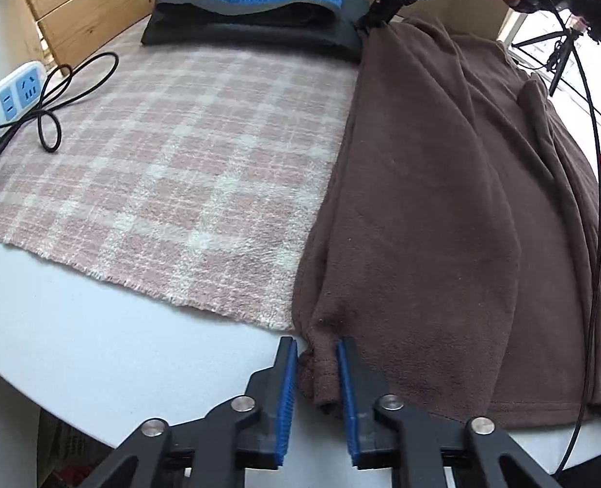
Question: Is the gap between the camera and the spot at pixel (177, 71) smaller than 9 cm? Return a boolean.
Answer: false

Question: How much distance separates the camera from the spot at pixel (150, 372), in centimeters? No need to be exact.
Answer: Depth: 11 cm.

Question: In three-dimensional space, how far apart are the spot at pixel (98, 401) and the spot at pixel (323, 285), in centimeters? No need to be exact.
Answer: That's roughly 12 cm.

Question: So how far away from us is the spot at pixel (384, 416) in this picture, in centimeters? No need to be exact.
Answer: Approximately 7 cm.

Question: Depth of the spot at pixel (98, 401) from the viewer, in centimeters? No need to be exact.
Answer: Roughly 10 cm.

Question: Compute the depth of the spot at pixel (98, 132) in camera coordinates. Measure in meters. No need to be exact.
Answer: About 0.18 m.

